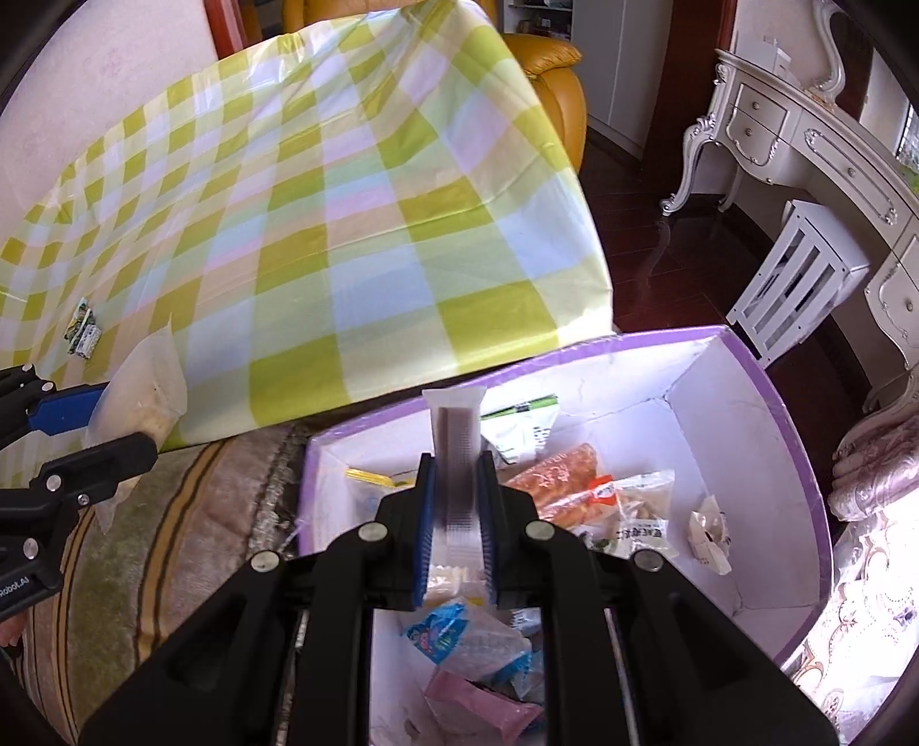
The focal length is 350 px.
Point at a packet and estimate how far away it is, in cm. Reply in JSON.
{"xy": [518, 431], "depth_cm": 24.0}
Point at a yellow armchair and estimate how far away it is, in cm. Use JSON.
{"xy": [556, 92], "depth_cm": 73.2}
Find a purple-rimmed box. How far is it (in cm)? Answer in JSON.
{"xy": [684, 400], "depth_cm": 27.6}
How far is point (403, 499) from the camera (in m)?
0.093
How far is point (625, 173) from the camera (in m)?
1.358
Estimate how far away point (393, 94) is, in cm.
27.8
